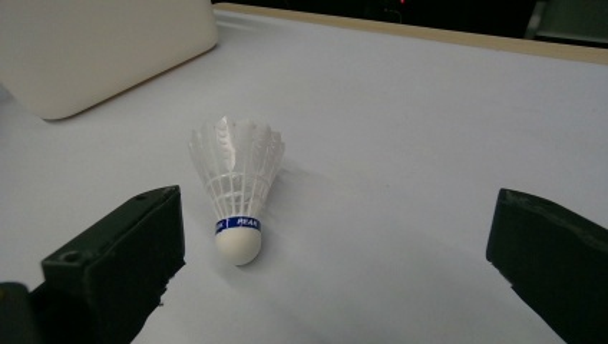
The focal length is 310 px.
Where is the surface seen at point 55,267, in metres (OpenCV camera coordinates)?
(-0.044, 0.017, 0.055)

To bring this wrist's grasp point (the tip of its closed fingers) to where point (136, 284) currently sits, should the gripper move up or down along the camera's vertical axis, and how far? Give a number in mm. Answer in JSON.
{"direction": "down", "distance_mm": 18}

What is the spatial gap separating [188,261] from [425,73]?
0.879 feet

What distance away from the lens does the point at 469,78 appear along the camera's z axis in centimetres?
28.7

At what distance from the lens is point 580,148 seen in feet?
0.667

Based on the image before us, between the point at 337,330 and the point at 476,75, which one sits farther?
the point at 476,75

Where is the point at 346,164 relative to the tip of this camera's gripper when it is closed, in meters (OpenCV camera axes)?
(0.022, -0.012, 0.115)

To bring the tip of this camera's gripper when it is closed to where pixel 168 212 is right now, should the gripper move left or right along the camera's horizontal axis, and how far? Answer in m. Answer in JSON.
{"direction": "left", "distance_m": 0.044}

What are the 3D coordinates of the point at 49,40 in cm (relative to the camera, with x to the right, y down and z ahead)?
(-23.6, -12.2, 28.8)

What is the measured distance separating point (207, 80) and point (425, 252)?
0.300 m

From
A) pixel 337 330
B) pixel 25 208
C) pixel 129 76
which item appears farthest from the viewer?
pixel 129 76

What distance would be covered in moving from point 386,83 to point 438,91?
47mm

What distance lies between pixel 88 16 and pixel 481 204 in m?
0.379

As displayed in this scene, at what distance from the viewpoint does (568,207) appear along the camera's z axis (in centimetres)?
17.4

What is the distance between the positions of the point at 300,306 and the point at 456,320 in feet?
0.239

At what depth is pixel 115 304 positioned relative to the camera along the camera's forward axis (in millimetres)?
62

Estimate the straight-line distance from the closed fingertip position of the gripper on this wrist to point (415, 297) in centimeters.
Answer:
8.1

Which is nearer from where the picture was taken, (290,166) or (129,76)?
(290,166)

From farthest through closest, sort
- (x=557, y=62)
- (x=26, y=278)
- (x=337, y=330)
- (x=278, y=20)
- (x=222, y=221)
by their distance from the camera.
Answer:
(x=278, y=20)
(x=557, y=62)
(x=26, y=278)
(x=222, y=221)
(x=337, y=330)

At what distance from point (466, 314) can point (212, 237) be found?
144mm

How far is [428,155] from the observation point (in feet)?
0.723

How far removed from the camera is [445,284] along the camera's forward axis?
0.505 ft

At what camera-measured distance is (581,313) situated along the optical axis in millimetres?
63

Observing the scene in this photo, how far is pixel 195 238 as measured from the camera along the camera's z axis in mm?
196

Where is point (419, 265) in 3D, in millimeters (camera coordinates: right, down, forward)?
(61, 49, 163)

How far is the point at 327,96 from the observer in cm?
29.7

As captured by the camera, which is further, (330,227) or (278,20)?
(278,20)
